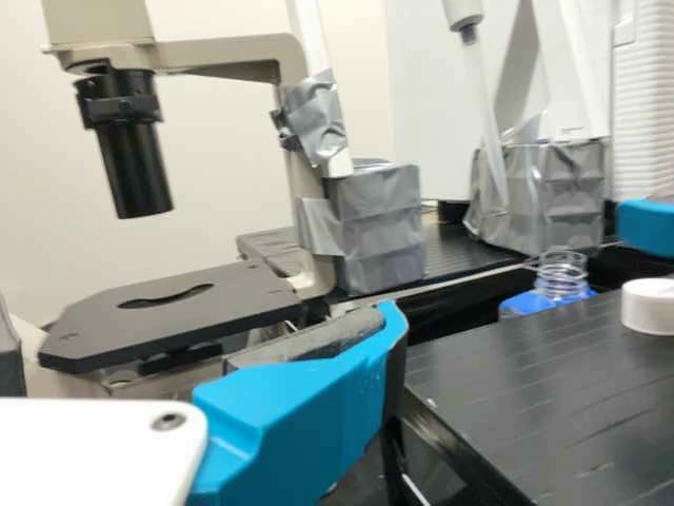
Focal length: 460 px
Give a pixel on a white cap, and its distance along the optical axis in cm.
[649, 306], 28.5cm

